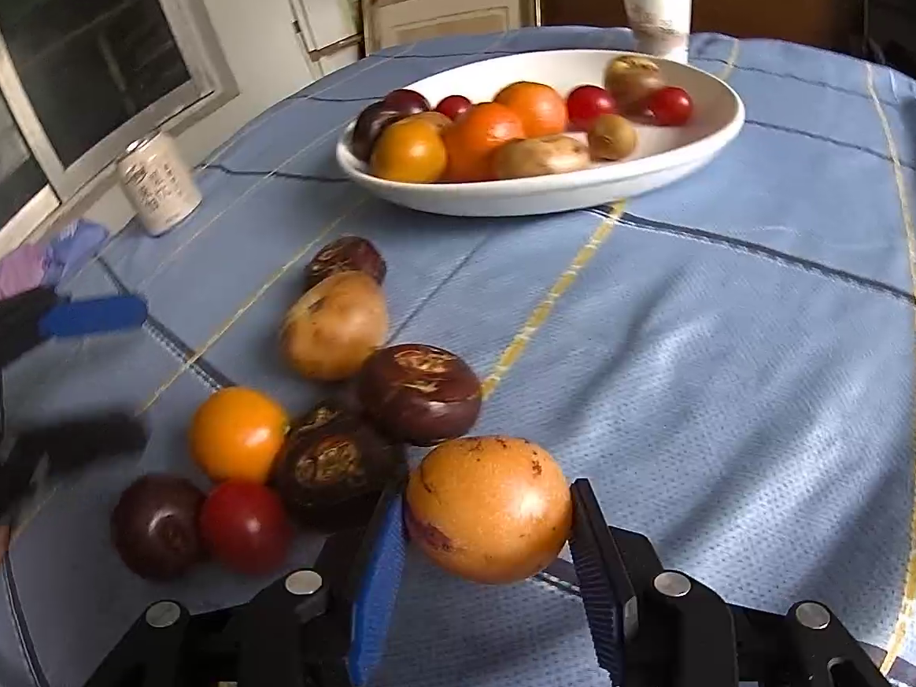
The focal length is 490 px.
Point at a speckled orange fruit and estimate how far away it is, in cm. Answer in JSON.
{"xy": [488, 511], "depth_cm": 10.1}
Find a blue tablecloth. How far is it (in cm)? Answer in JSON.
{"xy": [763, 345], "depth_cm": 16.1}
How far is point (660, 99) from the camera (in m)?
0.263
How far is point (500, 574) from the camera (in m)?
0.102
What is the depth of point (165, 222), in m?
0.356
